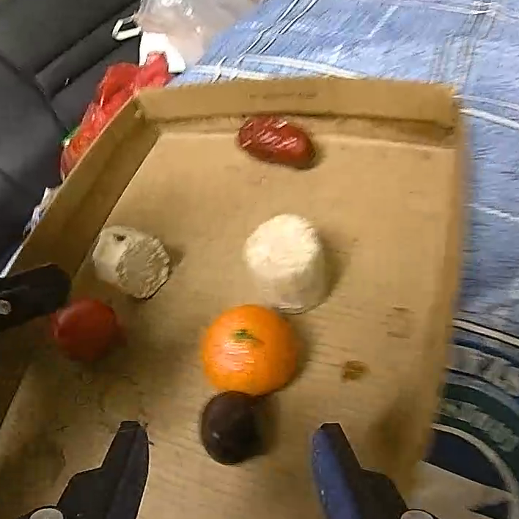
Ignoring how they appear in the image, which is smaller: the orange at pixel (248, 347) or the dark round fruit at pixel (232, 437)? the dark round fruit
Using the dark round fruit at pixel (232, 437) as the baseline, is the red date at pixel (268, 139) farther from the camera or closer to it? farther
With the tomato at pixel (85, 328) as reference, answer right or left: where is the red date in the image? right
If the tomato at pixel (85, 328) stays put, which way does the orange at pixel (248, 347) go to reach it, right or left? left
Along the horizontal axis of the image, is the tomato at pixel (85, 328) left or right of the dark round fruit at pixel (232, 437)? left
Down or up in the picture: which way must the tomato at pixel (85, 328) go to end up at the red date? up
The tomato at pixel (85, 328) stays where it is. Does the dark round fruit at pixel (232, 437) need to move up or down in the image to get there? up
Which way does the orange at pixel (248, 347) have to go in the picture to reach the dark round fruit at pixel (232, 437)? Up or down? down
